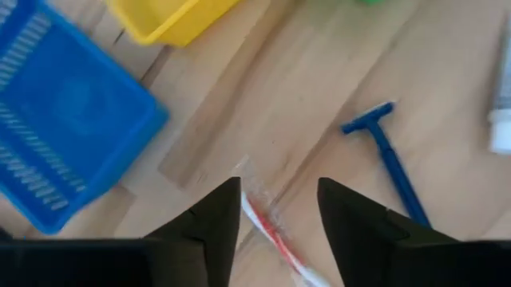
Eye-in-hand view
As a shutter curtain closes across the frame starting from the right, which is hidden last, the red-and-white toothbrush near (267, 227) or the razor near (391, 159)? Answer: the red-and-white toothbrush
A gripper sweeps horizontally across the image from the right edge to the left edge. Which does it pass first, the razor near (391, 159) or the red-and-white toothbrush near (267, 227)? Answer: the razor
